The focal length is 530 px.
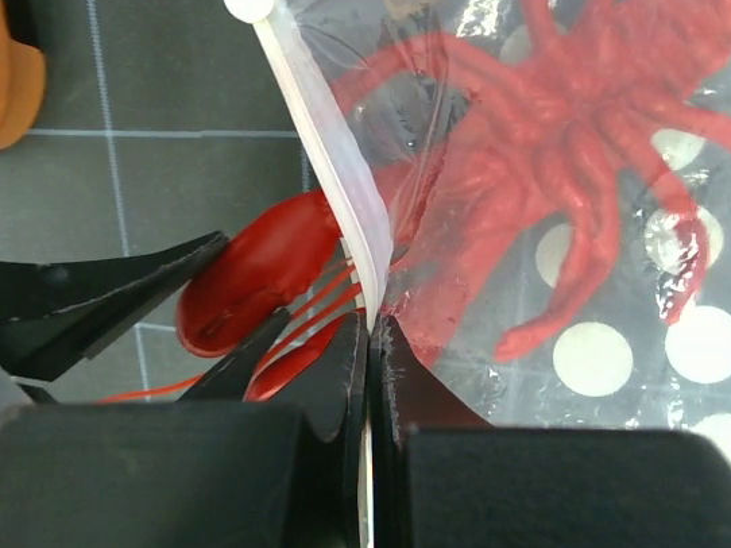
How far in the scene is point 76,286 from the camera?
142 millimetres

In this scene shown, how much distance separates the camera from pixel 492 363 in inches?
8.37

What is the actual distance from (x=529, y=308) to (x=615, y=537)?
7.15 inches

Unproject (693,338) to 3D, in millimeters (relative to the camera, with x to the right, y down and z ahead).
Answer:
(125, 24, 197)

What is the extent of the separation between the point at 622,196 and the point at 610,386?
7.5cm

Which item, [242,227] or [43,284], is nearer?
[43,284]

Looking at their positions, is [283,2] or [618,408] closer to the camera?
[283,2]

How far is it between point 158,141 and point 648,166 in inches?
8.84

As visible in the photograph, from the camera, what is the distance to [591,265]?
7.75 inches

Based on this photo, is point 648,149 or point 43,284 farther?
point 648,149

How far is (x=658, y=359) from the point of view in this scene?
0.660 feet

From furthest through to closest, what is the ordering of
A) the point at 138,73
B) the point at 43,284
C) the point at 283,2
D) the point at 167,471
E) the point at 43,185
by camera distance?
the point at 43,185, the point at 138,73, the point at 283,2, the point at 43,284, the point at 167,471

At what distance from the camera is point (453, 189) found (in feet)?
0.653

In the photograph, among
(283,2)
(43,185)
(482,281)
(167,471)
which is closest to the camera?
(167,471)

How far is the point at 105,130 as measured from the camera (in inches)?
10.79

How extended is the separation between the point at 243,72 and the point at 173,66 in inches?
1.46

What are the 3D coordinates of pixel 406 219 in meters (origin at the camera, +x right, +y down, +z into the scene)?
(0.016, -0.021, 0.199)

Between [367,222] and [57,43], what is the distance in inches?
9.10

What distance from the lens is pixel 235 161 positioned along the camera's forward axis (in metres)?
0.259

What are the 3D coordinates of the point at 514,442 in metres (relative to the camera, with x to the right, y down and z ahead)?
(0.009, 0.011, 0.033)

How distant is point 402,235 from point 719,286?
0.394ft

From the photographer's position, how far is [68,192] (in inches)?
11.55

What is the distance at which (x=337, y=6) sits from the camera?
19.6 cm
